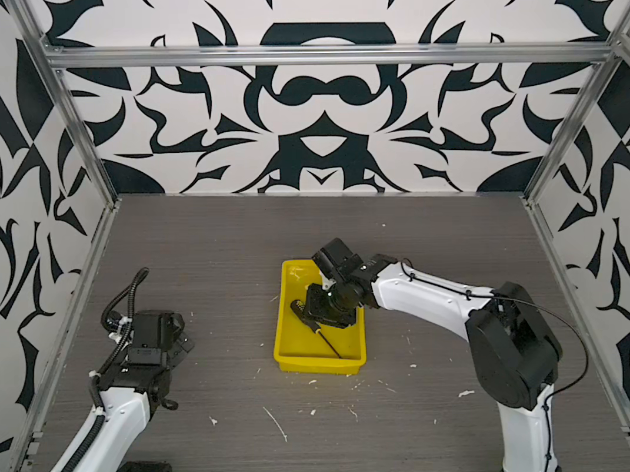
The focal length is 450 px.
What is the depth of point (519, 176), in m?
1.234
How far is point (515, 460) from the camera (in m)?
0.633
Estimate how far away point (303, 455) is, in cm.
81.9
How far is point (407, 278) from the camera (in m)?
0.650
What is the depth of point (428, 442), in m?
0.826
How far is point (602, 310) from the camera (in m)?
1.000
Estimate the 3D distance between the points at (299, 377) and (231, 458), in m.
0.195
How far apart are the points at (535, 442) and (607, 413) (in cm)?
41.4
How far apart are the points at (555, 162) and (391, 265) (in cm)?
74.4
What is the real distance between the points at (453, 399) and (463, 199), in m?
0.591
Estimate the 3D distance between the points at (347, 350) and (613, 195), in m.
0.672
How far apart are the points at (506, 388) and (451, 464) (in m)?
0.352
